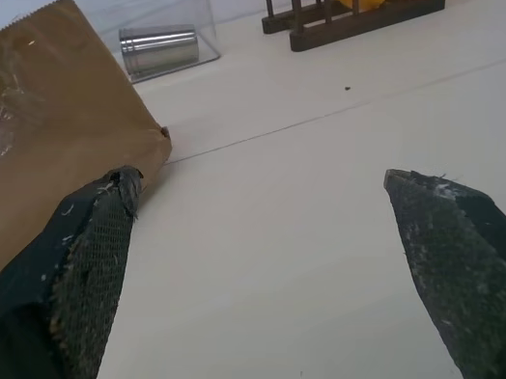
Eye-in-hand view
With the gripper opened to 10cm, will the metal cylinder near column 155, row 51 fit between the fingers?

Yes

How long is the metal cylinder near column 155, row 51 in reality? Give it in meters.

~0.089m

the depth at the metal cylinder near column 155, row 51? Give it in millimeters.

~462mm

